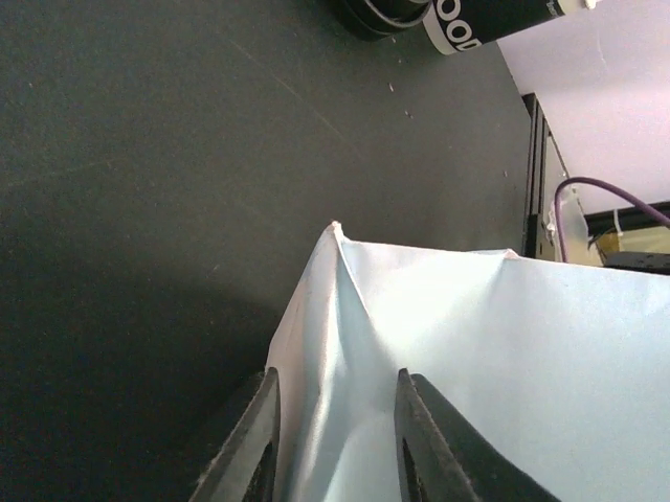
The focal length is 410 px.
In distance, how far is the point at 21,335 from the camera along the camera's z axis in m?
0.109

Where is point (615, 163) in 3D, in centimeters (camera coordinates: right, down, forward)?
(44.3, -14.4, 64.5)

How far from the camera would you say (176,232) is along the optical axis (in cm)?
14.6

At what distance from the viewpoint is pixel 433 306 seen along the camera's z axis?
10.0 centimetres

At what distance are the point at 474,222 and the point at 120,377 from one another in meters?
0.301

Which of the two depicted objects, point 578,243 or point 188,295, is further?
point 578,243

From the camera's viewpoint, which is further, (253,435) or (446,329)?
(446,329)

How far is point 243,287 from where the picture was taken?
6.49 inches

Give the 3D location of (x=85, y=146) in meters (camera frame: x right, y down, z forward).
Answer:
(-0.078, -0.033, 0.127)

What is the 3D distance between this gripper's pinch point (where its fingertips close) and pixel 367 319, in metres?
0.019

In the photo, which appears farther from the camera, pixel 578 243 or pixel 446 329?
pixel 578 243

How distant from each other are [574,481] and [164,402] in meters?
0.119

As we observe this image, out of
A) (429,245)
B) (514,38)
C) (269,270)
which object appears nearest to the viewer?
(269,270)

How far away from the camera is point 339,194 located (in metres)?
0.219

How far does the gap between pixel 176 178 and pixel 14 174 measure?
0.048 metres

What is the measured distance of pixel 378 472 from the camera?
89mm

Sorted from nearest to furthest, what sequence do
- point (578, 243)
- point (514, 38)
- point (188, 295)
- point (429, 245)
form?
point (188, 295) < point (429, 245) < point (514, 38) < point (578, 243)

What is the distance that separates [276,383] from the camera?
0.091m

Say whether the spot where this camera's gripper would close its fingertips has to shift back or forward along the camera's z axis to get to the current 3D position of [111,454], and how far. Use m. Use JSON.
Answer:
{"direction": "forward", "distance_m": 0.026}

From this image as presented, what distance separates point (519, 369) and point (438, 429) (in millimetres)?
42

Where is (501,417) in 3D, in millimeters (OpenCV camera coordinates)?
(38, 38, 94)

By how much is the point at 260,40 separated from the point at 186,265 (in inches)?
4.44

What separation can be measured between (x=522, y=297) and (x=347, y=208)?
132 mm

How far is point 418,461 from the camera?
75mm

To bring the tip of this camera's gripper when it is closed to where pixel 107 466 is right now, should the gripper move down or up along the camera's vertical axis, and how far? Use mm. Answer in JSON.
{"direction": "down", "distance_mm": 30}

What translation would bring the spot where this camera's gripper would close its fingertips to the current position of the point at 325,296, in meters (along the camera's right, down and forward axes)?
(-0.003, -0.023, 0.003)

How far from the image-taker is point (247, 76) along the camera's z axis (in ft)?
0.591
